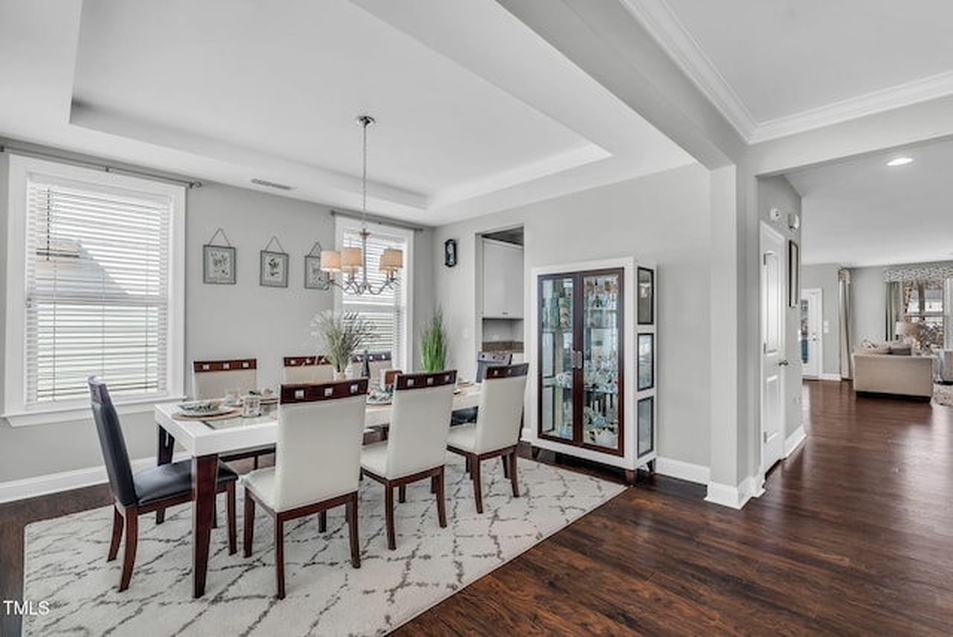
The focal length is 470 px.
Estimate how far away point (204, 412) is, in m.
2.62
